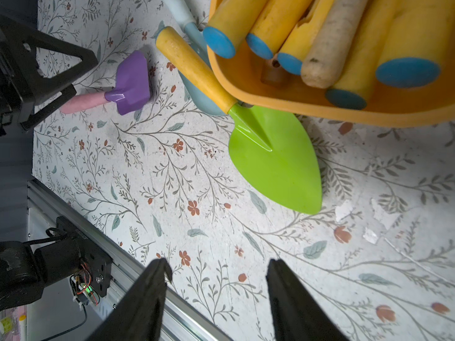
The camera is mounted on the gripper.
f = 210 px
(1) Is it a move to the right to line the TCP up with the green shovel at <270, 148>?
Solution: Yes
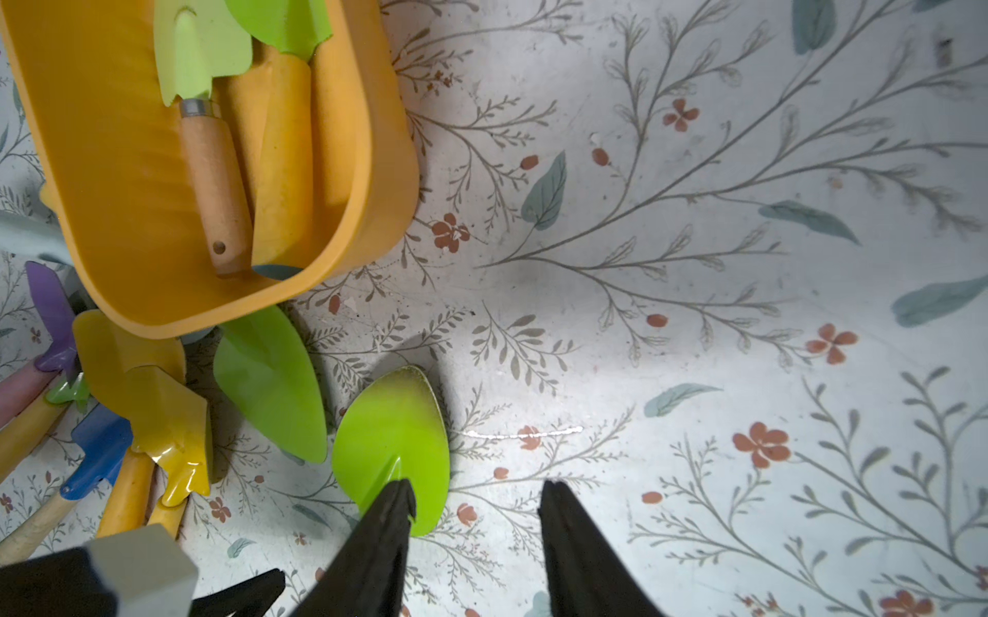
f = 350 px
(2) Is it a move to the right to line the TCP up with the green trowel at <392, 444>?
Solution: No
